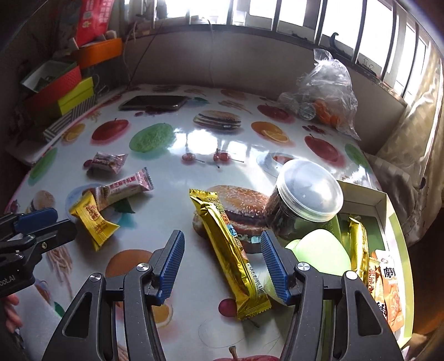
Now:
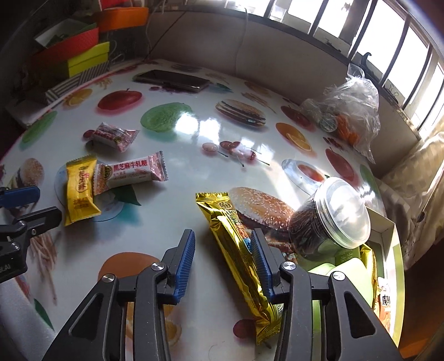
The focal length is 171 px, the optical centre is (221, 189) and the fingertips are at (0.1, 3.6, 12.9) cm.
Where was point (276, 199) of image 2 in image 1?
[251, 190]
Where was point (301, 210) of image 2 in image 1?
[271, 195]
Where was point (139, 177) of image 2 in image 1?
[131, 190]
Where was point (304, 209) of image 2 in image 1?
[272, 194]
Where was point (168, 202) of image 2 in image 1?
[156, 206]
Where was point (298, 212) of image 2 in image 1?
[269, 198]
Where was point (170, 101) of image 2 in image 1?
[153, 123]
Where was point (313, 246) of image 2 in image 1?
[290, 226]
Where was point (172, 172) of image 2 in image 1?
[158, 182]
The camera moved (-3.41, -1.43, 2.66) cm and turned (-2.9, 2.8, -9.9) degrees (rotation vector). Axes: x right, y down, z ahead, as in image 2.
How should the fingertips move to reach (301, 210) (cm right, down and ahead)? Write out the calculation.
In image 1: (271, 195)
Lens distortion: too large to triangulate
Estimated depth ~ 15.5 cm
Right of the camera ~ 8.0 cm
Down from the camera ~ 2.1 cm
From the fingertips = (right, down, depth) - fingertips = (8.0, 2.1, 15.5) - (0.1, 3.6, 12.9) = (7.9, -1.5, 2.6) cm
Between the fingers? no
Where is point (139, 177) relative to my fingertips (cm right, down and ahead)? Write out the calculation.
In image 1: (131, 190)
Lens distortion: too large to triangulate
Estimated depth ~ 14.6 cm
Right of the camera ~ -7.6 cm
Down from the camera ~ -1.1 cm
From the fingertips = (right, down, depth) - fingertips = (-7.6, -1.1, 14.6) - (0.1, 3.6, 12.9) = (-7.7, -4.7, 1.7) cm
Between the fingers? no
